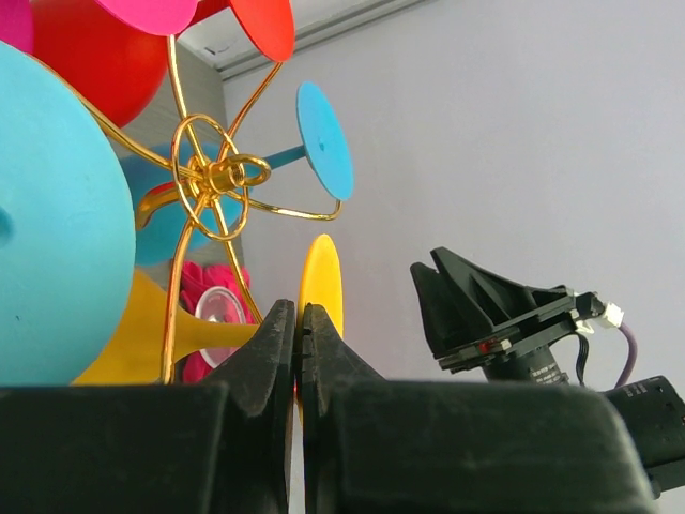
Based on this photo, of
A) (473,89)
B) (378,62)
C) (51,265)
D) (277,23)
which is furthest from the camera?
(378,62)

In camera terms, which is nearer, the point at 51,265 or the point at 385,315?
the point at 51,265

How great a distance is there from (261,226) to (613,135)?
0.57 m

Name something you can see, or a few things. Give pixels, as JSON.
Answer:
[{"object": "gold wire", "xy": [172, 322]}]

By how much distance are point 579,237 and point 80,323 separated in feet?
2.31

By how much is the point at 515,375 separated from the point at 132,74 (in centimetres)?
34.5

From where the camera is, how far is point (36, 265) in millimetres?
91

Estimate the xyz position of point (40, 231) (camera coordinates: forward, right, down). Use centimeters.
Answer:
(9.3, -6.4, -0.5)

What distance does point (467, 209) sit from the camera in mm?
737

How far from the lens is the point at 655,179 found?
0.66 metres

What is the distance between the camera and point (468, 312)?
37.7 cm

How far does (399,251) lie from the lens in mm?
768

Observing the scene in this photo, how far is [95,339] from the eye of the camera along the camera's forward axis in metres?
0.10

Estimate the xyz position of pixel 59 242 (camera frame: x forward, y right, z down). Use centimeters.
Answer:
(9.6, -6.2, -0.3)

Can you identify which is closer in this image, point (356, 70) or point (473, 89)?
point (473, 89)

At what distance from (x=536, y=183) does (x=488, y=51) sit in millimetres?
223

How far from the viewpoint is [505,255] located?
713 millimetres

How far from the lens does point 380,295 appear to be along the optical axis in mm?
774
